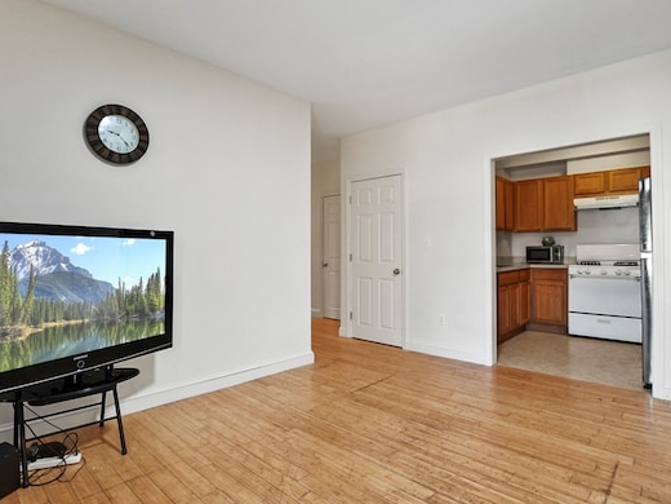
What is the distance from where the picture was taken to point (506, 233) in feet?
20.5

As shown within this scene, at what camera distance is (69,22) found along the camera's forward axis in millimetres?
2499

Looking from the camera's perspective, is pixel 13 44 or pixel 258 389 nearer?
pixel 13 44

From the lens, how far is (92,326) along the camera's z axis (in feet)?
7.23

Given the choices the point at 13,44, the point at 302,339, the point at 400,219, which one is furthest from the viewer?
the point at 400,219

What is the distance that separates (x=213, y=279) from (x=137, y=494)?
5.45ft

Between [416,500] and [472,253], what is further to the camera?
[472,253]

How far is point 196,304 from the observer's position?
3090 millimetres

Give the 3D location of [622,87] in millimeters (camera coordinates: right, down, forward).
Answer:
(2366, -1356, 3164)

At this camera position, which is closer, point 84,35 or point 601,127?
point 84,35

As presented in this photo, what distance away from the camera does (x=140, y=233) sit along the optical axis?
97.2 inches

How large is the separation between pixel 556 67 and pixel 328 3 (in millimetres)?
2104

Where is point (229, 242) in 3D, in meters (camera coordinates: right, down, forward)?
(-0.93, -0.08, 3.32)

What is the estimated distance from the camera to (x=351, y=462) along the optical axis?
2108mm

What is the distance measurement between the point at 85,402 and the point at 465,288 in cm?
346

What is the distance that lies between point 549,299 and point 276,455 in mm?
4740

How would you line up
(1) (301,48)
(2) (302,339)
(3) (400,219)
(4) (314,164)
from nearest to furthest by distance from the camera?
(1) (301,48), (2) (302,339), (3) (400,219), (4) (314,164)

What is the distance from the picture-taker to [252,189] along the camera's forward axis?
3.51m

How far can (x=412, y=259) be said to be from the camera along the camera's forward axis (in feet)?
14.9

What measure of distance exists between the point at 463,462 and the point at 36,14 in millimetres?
3676

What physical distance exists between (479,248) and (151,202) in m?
3.08

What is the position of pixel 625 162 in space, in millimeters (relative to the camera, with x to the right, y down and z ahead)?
(3950, -1223, 5239)

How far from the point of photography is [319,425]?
255 centimetres
